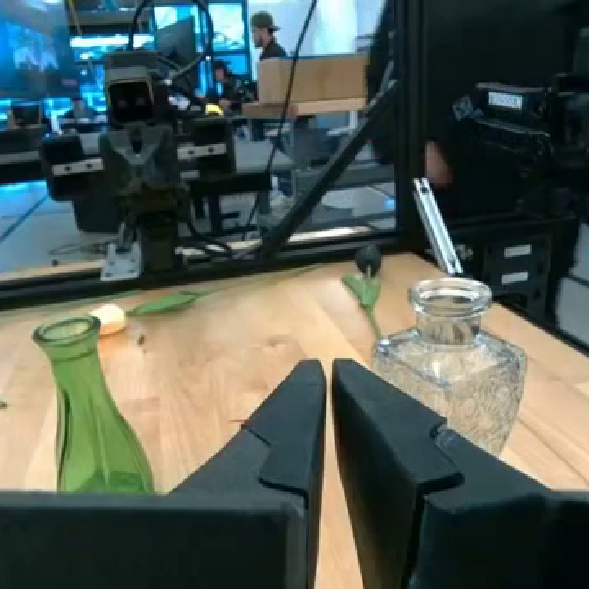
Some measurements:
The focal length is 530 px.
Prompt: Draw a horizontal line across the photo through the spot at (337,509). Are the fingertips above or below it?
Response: above

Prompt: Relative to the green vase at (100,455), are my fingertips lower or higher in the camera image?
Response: higher

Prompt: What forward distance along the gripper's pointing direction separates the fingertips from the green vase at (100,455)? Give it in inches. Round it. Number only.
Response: 6

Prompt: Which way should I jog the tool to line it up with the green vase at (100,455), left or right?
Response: left

